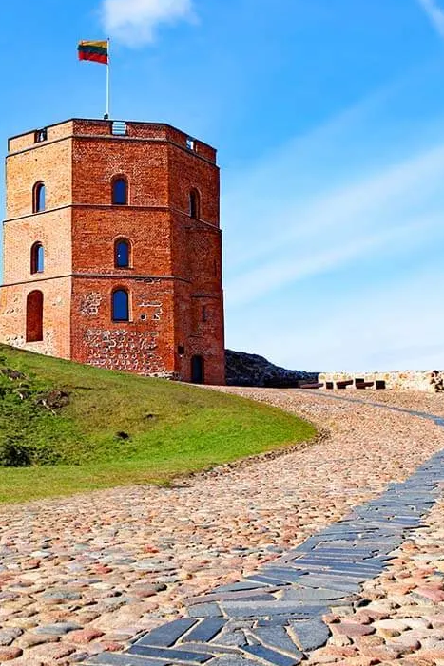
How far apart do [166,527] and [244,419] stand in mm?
13957

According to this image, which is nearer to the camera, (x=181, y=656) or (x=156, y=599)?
(x=181, y=656)

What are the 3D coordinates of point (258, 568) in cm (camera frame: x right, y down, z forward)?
(27, 178, 570)

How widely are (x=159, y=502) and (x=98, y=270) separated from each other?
29.1 meters

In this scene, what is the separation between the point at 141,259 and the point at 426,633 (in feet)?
119

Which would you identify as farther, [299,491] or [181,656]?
[299,491]

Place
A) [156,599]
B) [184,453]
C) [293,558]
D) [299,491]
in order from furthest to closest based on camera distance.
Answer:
1. [184,453]
2. [299,491]
3. [293,558]
4. [156,599]

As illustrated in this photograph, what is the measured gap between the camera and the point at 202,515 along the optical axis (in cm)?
904

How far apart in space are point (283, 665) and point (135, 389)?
2132 centimetres

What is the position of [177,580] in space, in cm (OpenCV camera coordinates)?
(-32, 176, 536)

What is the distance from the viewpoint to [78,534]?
25.5 feet

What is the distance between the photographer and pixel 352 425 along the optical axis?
2338 centimetres

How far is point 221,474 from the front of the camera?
1490cm

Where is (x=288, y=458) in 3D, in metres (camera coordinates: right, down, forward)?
(1.50, 2.83, 17.16)

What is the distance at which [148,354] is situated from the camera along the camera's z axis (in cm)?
3839

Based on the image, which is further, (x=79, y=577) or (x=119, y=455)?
(x=119, y=455)

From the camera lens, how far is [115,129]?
1571 inches

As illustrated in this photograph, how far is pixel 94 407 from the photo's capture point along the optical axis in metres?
21.9

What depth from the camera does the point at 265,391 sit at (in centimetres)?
3181

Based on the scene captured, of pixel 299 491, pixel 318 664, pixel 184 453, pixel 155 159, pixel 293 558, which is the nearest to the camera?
pixel 318 664

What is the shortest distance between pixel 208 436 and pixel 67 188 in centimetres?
2247

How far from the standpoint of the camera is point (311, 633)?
13.0 ft

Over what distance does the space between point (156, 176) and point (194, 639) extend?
3743 cm
